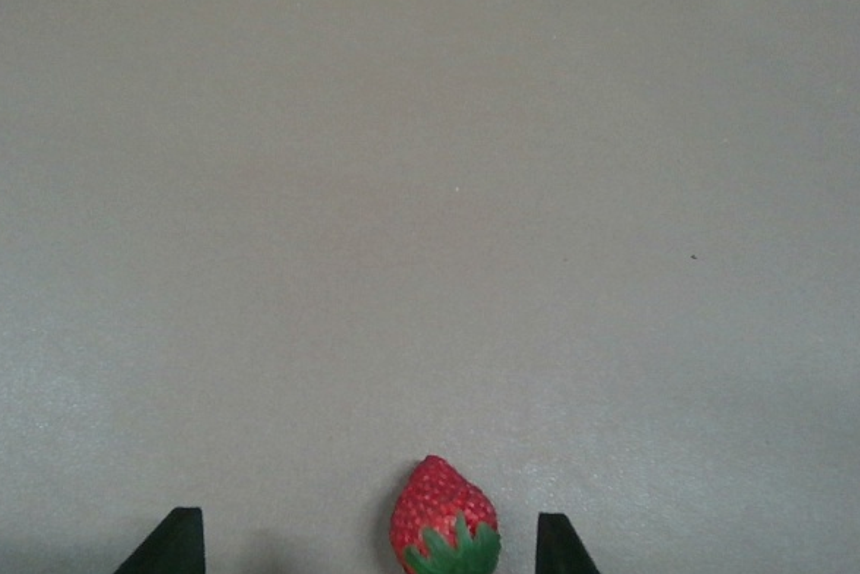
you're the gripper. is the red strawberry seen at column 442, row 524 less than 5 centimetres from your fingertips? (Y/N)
Y
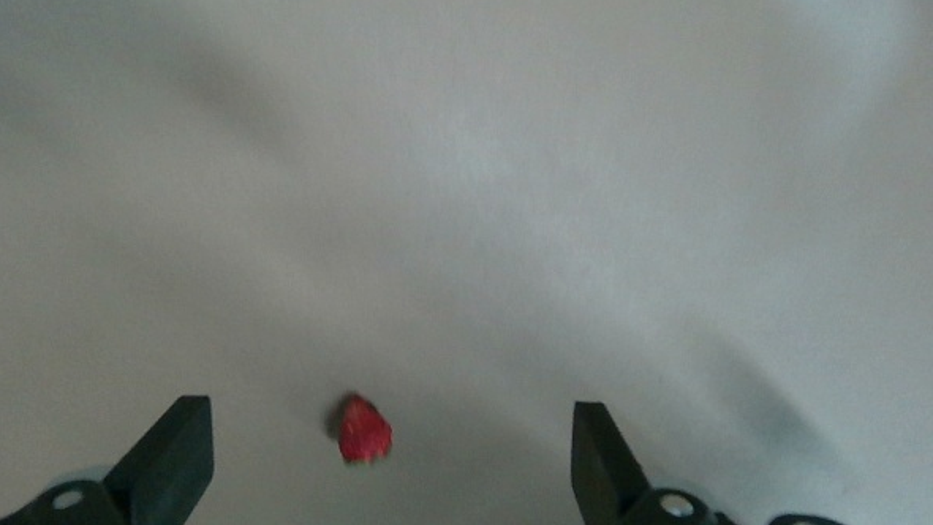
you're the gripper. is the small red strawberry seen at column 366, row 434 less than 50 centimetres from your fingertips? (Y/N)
Y
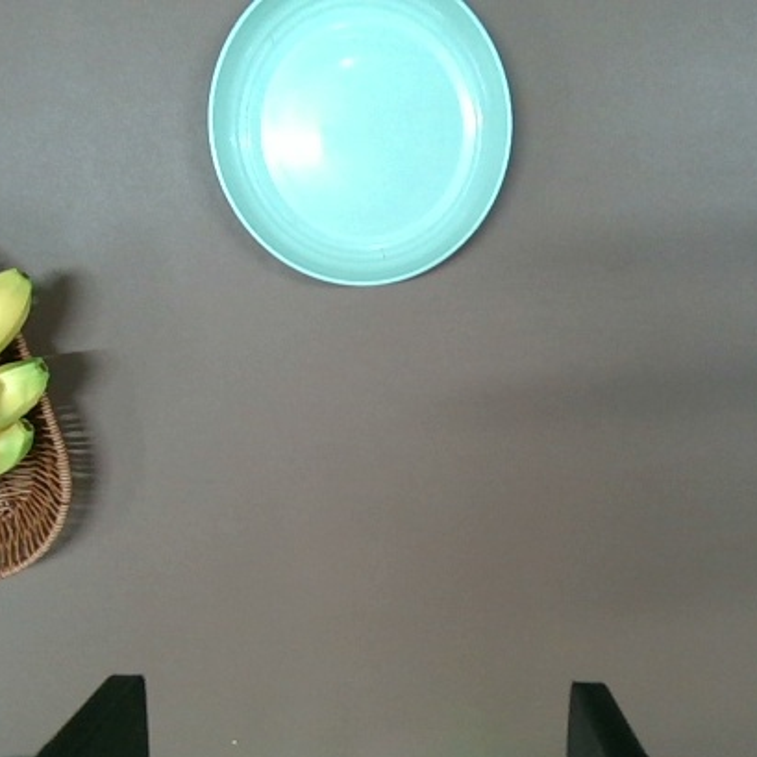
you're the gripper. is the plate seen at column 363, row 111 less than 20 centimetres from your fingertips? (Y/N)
N
